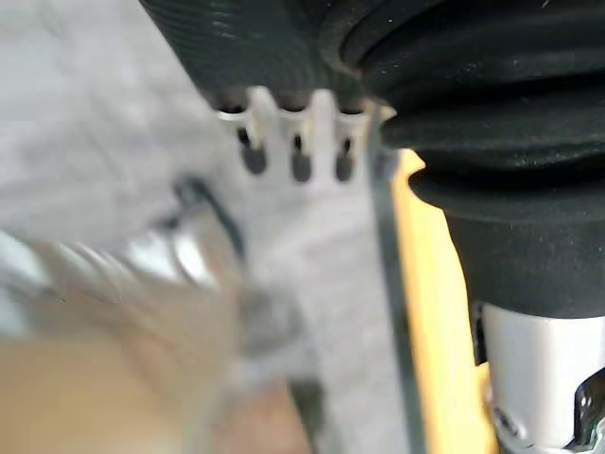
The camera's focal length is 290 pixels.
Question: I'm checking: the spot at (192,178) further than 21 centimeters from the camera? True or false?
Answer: true

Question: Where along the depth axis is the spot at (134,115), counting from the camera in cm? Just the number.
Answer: 46.5

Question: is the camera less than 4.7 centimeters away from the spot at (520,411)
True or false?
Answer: false

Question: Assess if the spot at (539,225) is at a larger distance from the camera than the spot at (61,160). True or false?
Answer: false

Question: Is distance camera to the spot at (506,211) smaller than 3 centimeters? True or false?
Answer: false

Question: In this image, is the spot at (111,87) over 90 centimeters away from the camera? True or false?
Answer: false

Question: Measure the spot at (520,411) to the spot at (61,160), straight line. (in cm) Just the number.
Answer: 60.6

